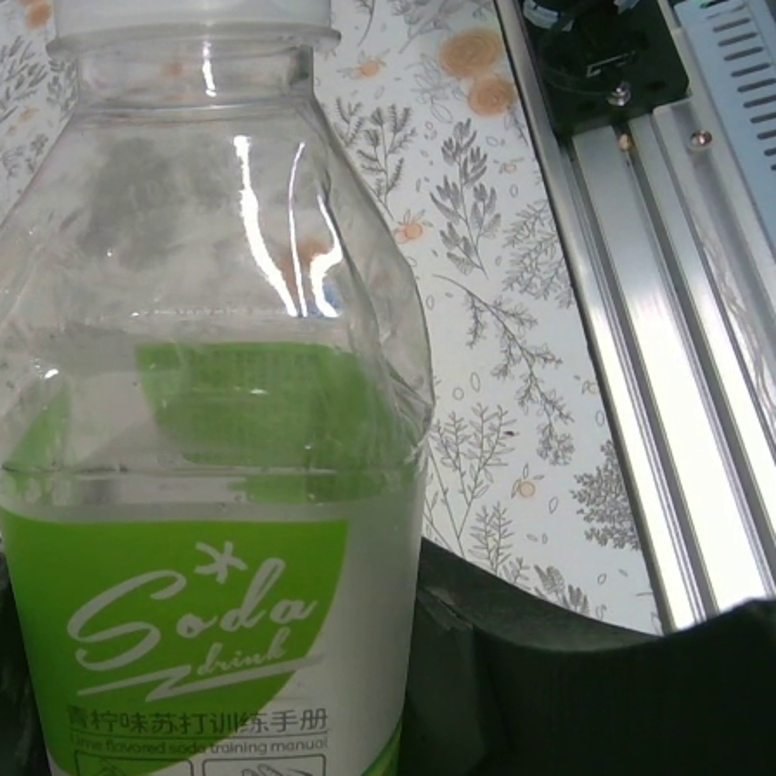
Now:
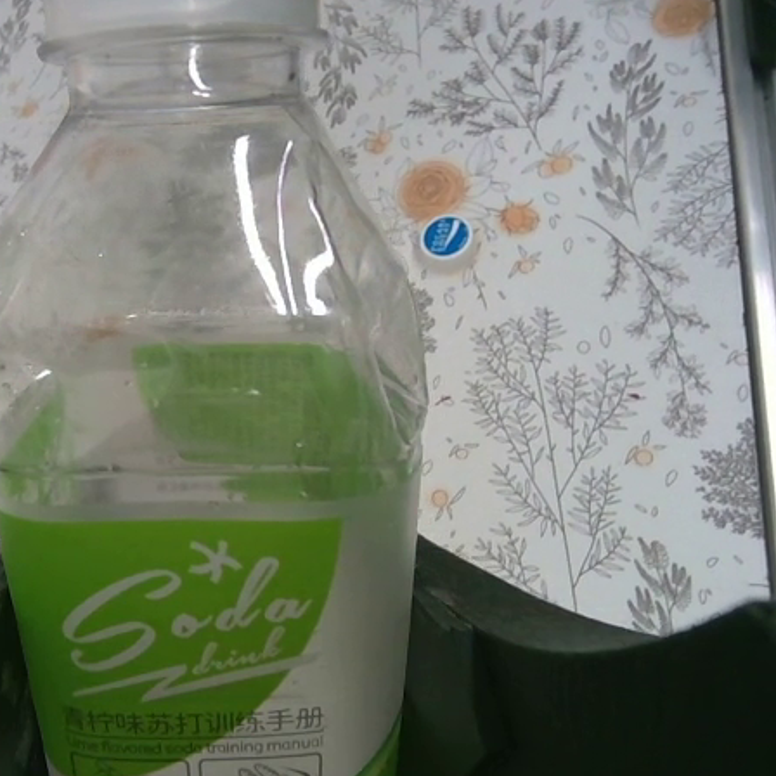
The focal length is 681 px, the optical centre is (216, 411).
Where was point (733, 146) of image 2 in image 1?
[553, 202]
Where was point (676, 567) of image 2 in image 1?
[572, 588]
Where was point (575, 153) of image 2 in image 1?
[423, 220]
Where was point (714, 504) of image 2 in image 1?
[594, 524]
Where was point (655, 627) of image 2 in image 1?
hidden
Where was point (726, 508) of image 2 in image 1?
[605, 526]
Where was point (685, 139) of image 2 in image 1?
[512, 200]
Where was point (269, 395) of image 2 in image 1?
moved
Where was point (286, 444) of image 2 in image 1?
moved
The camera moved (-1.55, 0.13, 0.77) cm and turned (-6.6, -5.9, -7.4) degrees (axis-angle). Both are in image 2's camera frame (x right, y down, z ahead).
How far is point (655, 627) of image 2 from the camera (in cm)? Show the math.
Match in image 1: hidden, so can't triangulate
Depth by eye ≈ 30.3 cm
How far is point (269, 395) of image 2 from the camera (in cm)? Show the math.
Match in image 1: it moved, so can't triangulate
Depth by eye ≈ 7.5 cm
